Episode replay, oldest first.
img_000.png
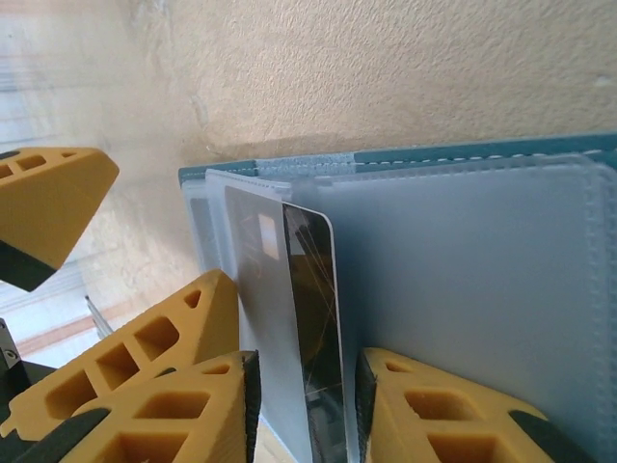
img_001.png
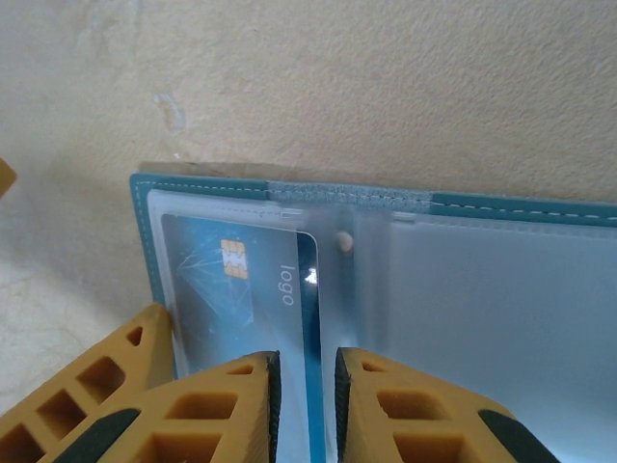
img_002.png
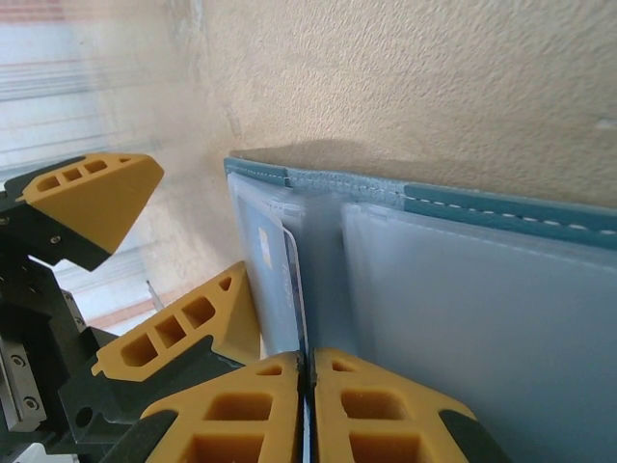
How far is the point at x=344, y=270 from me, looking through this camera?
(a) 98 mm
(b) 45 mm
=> (a)
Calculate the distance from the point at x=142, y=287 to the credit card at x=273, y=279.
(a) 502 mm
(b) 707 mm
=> (b)
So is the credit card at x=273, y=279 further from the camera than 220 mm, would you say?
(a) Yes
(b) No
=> (b)
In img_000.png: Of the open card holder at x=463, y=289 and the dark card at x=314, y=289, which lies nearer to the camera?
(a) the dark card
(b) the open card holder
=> (b)
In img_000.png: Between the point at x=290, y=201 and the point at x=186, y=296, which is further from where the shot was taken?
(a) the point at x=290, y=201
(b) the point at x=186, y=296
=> (b)
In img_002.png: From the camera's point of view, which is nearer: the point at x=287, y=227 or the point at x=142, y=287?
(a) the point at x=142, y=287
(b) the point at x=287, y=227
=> (b)
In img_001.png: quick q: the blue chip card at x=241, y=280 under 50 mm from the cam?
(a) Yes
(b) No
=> (b)
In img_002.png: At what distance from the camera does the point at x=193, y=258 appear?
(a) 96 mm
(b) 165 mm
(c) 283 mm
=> (c)
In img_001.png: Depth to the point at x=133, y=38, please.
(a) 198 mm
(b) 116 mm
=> (b)
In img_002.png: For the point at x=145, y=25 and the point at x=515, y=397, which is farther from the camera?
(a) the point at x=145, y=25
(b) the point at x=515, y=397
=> (a)
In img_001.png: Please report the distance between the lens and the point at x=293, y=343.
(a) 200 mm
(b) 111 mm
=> (b)
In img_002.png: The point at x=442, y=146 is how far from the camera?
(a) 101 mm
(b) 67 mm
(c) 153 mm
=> (b)
